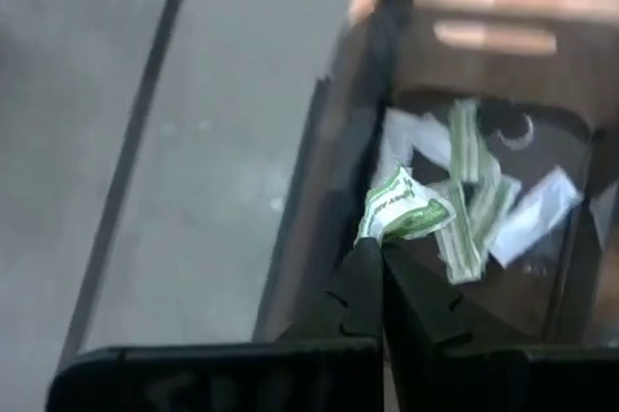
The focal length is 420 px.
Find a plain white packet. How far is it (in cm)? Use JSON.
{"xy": [551, 200], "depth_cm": 23.4}
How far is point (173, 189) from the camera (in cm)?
138.7
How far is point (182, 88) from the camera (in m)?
1.432
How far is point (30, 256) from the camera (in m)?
1.565
